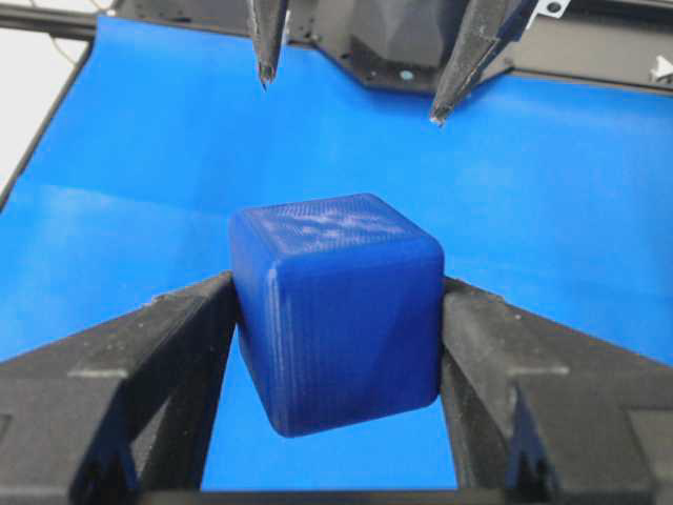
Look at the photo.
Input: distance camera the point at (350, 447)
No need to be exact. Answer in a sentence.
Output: The camera's distance to the point at (350, 447) comes out to 43 centimetres.
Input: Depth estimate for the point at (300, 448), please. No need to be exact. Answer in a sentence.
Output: From the lens, the point at (300, 448) is about 43 centimetres away.
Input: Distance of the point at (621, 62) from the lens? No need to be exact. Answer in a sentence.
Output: The point at (621, 62) lies at roughly 71 centimetres from the camera.
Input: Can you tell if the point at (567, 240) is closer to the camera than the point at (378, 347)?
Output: no
